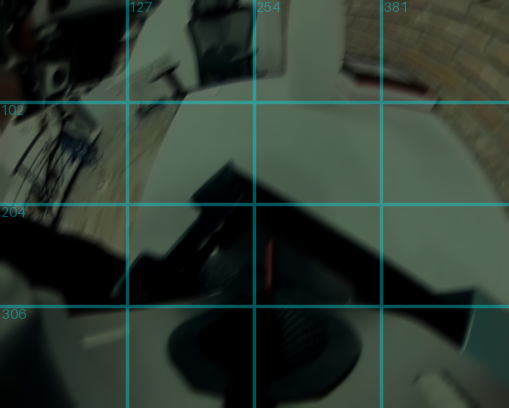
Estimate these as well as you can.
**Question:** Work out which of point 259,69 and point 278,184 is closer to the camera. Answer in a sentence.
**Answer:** Looking at point 259,69 and point 278,184, what sits nearer the lens is point 278,184.

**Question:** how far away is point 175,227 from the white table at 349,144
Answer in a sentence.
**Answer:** The actual distance between the white table at 349,144 and point 175,227 is close to 23.2 centimetres.

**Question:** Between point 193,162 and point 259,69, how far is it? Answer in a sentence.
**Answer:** The distance from point 259,69 to point 193,162 is 257.1 centimetres.

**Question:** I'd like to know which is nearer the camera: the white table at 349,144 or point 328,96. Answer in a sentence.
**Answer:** Looking at the white table at 349,144 and point 328,96, the camera sits closer to the white table at 349,144.

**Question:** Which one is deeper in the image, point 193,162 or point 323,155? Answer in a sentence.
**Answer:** Comparing point 323,155 with point 193,162, the object at greater depth is point 193,162.

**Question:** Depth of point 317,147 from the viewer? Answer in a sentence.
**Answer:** The distance between the lens and point 317,147 is 17.8 centimetres.

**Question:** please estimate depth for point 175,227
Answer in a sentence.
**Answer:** The camera sees point 175,227 at a depth of 15.6 centimetres.

